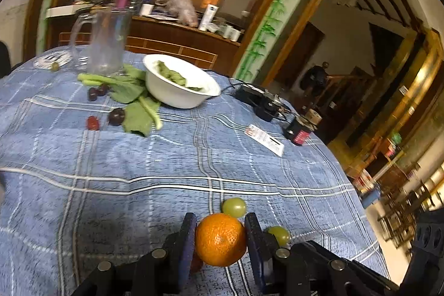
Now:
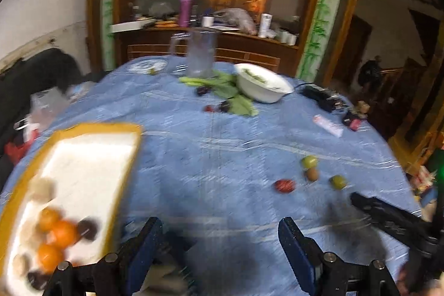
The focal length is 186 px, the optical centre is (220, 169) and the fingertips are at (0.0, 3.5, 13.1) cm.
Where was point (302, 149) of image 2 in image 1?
[223, 185]
